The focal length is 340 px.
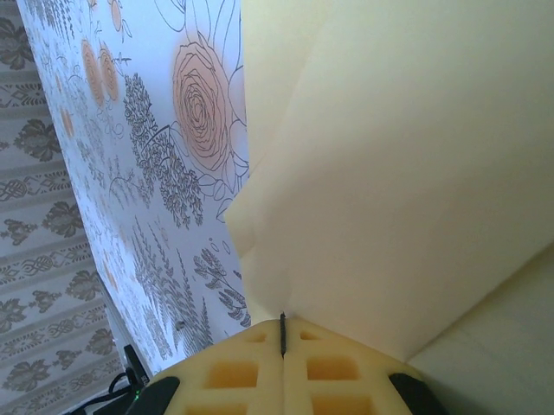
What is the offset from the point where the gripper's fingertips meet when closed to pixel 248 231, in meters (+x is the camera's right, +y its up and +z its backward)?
(-0.010, 0.029, -0.003)

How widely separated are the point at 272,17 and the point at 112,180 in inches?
8.73

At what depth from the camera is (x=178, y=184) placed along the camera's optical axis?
0.14 metres

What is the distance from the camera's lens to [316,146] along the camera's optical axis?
6.8 cm

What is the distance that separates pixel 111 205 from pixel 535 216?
30.1 cm

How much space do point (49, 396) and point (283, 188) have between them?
839 mm

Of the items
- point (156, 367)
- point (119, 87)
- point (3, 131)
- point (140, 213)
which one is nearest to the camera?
point (119, 87)

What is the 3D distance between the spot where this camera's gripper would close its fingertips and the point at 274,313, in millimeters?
7

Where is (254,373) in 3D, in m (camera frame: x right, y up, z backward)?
(-0.005, -0.035, -0.070)

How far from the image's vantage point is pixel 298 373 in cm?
6.3

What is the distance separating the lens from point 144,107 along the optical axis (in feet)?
0.48

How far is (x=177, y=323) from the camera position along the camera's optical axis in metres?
0.21

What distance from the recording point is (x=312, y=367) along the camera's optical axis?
0.228 ft

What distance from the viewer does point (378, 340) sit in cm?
7.0

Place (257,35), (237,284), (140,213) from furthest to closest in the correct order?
1. (140,213)
2. (237,284)
3. (257,35)

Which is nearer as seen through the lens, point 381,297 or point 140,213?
point 381,297

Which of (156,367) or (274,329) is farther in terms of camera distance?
(156,367)

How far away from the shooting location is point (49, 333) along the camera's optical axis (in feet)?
2.09

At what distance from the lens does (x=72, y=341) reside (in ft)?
2.20

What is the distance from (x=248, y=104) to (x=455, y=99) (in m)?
0.05

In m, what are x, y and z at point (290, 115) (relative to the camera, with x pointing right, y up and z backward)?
(0.002, 0.020, -0.072)

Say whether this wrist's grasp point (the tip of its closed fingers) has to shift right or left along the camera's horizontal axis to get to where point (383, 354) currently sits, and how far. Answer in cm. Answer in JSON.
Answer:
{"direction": "right", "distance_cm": 2.0}

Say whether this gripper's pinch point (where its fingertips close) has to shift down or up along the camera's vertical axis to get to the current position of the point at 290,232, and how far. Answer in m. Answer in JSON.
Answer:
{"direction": "up", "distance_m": 0.030}

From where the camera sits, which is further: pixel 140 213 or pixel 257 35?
pixel 140 213

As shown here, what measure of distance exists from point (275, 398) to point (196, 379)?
0.01 meters

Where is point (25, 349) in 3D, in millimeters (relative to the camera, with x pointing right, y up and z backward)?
(-470, -264, -619)

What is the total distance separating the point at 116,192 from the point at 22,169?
0.42 meters
